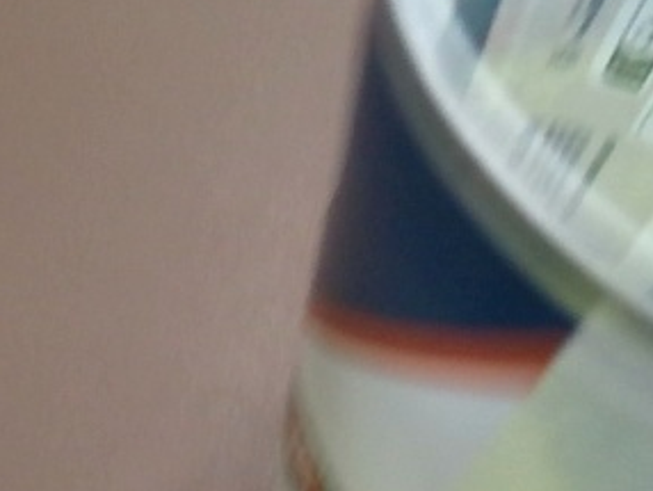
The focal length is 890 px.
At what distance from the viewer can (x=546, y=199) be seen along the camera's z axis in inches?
3.88

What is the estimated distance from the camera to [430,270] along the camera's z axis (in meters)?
0.111

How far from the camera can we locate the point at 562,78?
17.1 centimetres

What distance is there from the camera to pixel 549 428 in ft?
0.354

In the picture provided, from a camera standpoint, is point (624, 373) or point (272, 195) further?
point (272, 195)

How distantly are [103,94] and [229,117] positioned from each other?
1.73 inches

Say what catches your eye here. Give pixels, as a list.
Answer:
- can [635,254]

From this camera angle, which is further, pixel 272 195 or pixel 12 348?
pixel 272 195

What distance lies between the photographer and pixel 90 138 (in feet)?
0.993

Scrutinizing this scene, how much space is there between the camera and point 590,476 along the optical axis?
0.110 meters

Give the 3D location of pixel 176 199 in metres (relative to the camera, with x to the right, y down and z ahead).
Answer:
(-0.049, -0.014, 0.294)

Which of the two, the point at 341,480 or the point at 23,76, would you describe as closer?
the point at 341,480

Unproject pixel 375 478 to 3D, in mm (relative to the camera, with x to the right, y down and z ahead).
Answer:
(7, 35, 131)

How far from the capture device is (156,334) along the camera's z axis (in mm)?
268

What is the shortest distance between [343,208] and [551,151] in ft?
0.211

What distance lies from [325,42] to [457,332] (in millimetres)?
241

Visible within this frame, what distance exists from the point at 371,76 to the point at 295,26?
0.229m

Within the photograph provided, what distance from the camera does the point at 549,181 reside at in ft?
0.584
